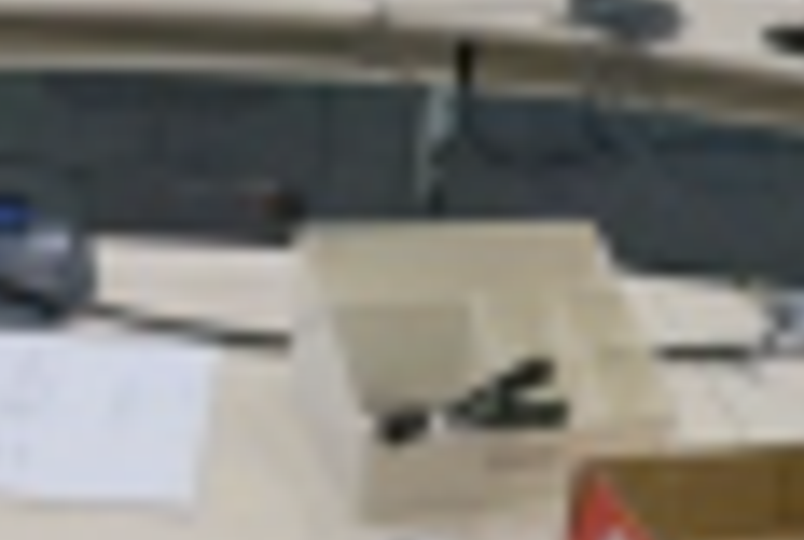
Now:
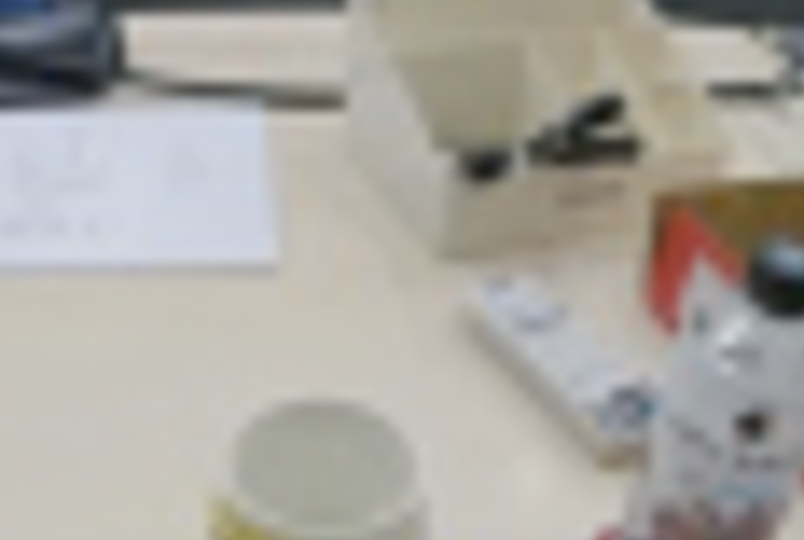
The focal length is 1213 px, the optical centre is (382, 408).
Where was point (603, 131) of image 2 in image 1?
[532, 395]
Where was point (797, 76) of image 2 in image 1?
[776, 337]
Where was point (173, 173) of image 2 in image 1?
[114, 405]
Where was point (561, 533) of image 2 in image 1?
out of view
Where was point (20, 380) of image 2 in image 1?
out of view
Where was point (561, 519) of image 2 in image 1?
out of view
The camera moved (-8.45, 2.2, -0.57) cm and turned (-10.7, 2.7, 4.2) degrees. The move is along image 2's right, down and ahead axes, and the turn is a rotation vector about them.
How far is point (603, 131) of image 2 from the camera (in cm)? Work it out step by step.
Same point in image 1: (532, 395)
Lens distortion: too large to triangulate
Depth ≈ 71.5 cm
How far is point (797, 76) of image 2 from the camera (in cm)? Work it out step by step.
Same point in image 1: (776, 337)
Lens distortion: too large to triangulate
Depth ≈ 102.5 cm
